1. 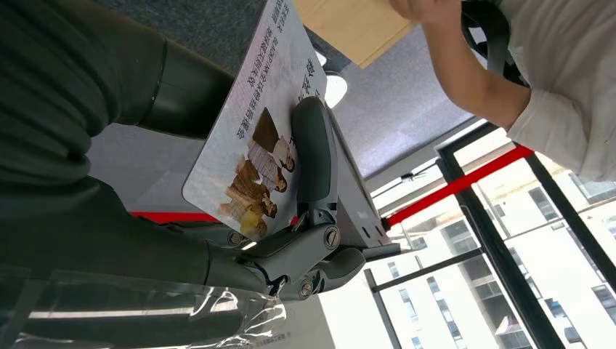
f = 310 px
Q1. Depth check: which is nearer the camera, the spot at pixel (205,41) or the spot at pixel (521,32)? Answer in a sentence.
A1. Of the spot at pixel (205,41) and the spot at pixel (521,32), nearest the camera position is the spot at pixel (521,32).

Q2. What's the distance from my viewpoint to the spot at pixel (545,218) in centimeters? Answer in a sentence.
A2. From the lens, the spot at pixel (545,218) is about 287cm away.

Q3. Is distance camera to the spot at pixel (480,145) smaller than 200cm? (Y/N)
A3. N

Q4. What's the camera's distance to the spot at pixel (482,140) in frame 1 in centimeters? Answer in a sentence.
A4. The distance between the camera and the spot at pixel (482,140) in frame 1 comes out to 329cm.

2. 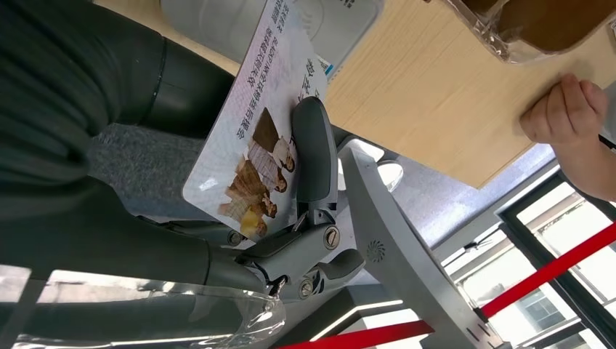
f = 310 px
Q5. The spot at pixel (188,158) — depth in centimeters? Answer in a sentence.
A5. The range from the camera to the spot at pixel (188,158) is 127cm.

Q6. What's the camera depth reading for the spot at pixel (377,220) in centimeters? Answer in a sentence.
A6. The z-distance from the camera to the spot at pixel (377,220) is 133cm.

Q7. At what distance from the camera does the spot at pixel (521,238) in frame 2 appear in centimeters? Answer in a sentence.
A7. The camera is separated from the spot at pixel (521,238) in frame 2 by 312cm.

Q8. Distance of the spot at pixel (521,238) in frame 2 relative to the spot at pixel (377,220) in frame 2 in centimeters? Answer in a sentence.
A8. Going straight from the spot at pixel (377,220) in frame 2 to the spot at pixel (521,238) in frame 2 covers 262cm.

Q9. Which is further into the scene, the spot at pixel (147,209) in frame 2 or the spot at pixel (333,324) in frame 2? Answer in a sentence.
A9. In terms of distance to the camera, between the spot at pixel (147,209) in frame 2 and the spot at pixel (333,324) in frame 2 the larger belongs to the spot at pixel (333,324) in frame 2.

